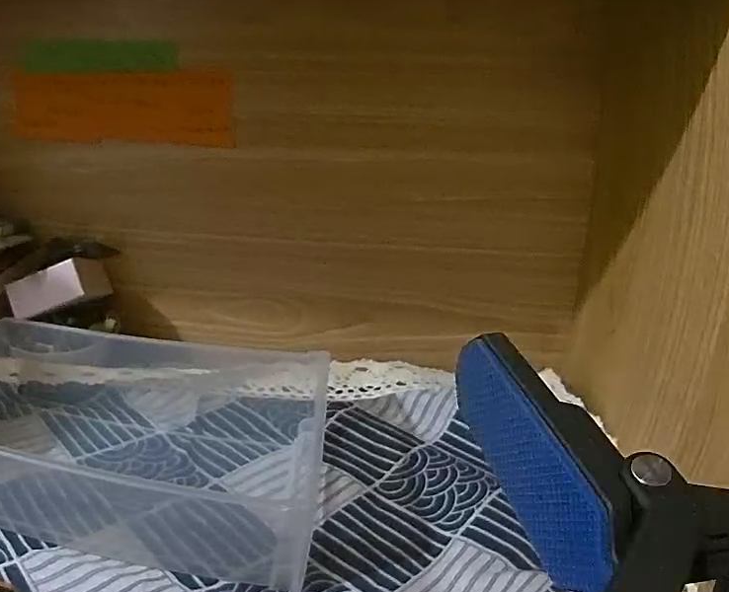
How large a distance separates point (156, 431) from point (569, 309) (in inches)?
14.66

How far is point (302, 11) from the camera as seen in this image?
448 mm

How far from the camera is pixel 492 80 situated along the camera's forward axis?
1.557 ft

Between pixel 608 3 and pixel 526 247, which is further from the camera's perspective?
pixel 526 247

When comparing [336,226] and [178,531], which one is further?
[336,226]

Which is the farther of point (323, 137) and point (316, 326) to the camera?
point (316, 326)

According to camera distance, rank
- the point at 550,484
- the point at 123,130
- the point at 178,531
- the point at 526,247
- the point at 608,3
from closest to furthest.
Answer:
the point at 550,484 < the point at 178,531 < the point at 608,3 < the point at 123,130 < the point at 526,247

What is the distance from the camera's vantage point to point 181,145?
0.488 meters

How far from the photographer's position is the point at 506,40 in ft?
1.516

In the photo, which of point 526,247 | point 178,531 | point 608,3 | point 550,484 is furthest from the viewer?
point 526,247

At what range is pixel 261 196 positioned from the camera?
19.96 inches

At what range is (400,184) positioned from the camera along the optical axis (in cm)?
50.6

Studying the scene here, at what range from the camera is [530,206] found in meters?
0.516

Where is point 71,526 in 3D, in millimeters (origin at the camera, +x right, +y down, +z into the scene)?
(-155, 140, 305)

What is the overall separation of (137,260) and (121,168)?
0.286 ft

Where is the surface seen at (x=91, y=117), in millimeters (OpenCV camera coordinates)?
(-234, -152, 475)

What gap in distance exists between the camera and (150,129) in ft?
1.579

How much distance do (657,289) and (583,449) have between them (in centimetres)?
34.8

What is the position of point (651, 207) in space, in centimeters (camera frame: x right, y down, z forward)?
(20.8, -5.1, 40.0)

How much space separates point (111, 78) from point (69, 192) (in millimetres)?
114

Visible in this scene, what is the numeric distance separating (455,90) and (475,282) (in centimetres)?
16.7

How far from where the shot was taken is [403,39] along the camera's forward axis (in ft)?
1.510

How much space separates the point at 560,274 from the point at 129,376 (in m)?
0.380
